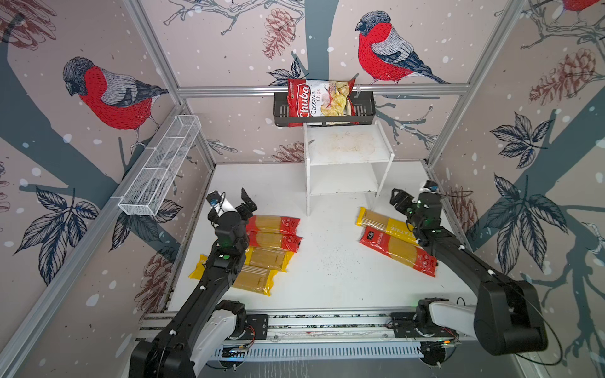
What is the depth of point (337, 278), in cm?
85.1
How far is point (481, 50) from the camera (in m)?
0.852
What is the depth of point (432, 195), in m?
0.682
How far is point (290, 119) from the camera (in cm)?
92.0
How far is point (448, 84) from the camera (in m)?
0.949
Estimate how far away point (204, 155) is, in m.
1.208
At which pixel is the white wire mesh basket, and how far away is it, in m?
(164, 160), 0.817 m
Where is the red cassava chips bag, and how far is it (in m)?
(306, 97), 0.881 m
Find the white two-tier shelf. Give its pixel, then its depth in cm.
(353, 160), 78.2 cm
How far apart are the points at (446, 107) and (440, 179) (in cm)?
36.6
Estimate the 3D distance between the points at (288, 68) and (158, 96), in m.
0.508
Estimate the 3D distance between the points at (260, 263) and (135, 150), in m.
0.580
